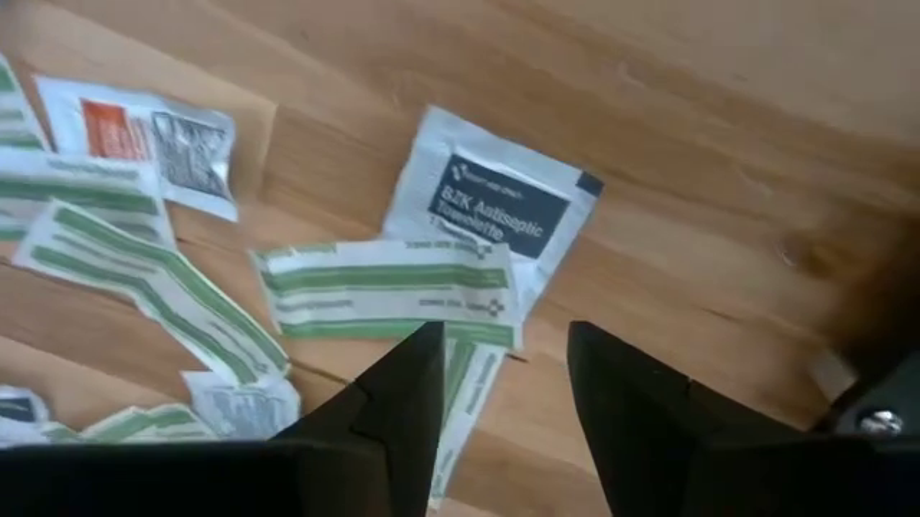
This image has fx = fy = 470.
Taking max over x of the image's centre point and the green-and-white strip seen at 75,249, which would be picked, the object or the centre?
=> the centre
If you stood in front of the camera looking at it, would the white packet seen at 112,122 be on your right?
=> yes
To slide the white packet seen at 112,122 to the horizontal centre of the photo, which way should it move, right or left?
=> right
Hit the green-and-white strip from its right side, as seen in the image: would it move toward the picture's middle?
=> no
